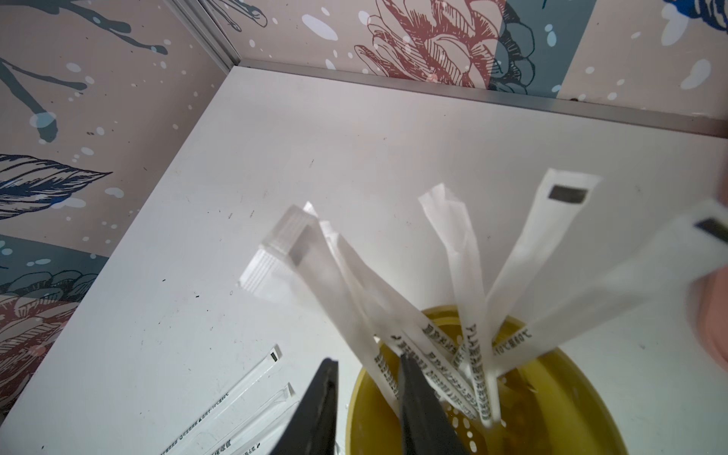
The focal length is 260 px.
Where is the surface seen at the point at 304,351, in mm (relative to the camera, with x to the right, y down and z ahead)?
(-72, 139, 301)

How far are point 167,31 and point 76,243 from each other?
0.398 m

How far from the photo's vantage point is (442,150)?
1.112 ft

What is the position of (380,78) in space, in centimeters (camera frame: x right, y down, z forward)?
(2.7, -23.3, 43.8)

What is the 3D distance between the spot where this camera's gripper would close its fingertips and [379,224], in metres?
0.239

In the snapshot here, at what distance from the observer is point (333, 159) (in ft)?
1.258

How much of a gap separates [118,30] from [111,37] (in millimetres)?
15

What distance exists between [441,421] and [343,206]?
0.981 feet

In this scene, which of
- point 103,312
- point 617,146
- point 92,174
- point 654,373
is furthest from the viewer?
point 92,174

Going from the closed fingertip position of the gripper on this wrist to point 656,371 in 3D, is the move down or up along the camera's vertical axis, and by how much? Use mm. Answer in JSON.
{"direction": "down", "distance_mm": 65}

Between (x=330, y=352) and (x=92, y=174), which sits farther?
(x=92, y=174)

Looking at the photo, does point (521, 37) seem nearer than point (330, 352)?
No

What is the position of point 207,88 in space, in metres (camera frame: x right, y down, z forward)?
(-0.352, -0.283, 0.567)

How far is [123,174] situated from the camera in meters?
0.487

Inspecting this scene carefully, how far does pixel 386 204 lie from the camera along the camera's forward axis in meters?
0.334

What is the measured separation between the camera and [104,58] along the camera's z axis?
0.419m

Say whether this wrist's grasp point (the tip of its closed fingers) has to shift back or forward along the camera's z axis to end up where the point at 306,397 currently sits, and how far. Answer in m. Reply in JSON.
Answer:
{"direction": "back", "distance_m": 0.022}

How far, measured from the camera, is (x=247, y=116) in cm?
47.0

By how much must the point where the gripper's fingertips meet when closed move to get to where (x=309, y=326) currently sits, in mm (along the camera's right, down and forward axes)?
(-68, 64, 213)

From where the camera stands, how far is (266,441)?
0.913ft

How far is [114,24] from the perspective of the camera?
1.371 feet

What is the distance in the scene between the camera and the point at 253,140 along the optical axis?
0.445 m

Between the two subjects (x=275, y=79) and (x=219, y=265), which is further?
(x=275, y=79)

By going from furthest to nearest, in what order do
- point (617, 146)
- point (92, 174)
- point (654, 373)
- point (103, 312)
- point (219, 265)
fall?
point (92, 174) > point (103, 312) > point (219, 265) > point (617, 146) > point (654, 373)

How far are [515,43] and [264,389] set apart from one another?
19.64 inches

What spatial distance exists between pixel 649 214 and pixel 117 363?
678 millimetres

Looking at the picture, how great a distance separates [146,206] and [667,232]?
2.375 ft
